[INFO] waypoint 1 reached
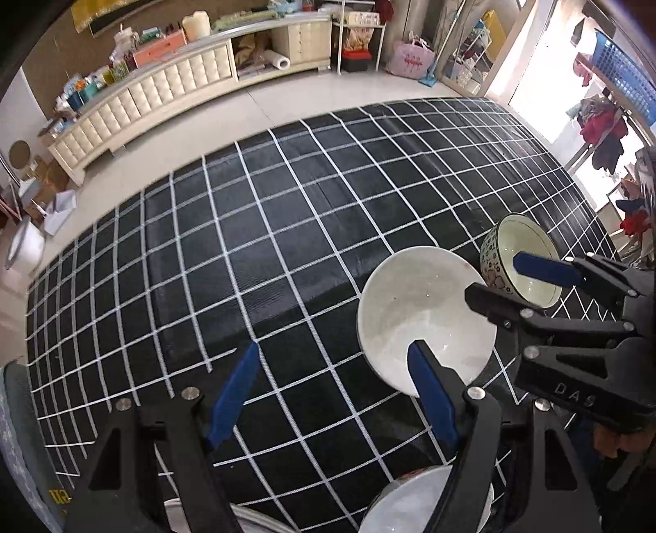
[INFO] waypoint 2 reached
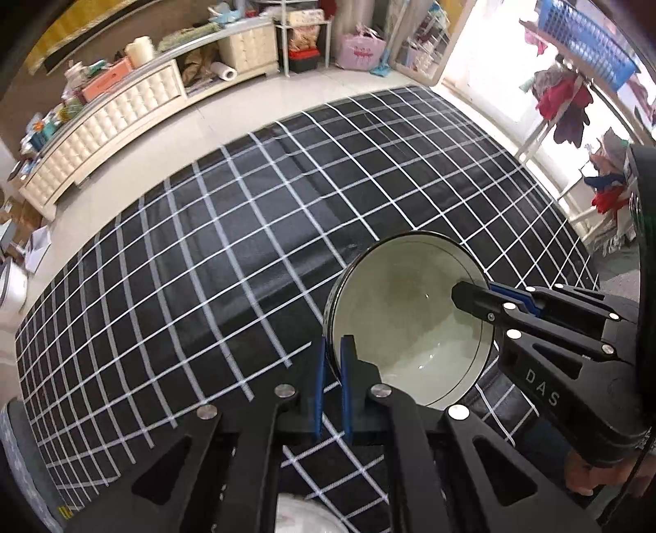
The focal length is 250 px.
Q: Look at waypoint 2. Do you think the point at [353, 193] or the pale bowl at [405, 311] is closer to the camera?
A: the pale bowl at [405, 311]
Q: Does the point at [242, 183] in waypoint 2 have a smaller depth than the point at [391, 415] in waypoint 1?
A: no
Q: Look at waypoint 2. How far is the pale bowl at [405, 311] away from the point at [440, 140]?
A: about 35.7 cm
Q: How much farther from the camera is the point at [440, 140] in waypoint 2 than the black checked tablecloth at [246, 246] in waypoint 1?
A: 12.2 cm
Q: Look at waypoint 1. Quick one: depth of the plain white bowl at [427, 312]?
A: about 22.0 cm
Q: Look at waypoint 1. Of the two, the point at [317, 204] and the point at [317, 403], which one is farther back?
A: the point at [317, 204]
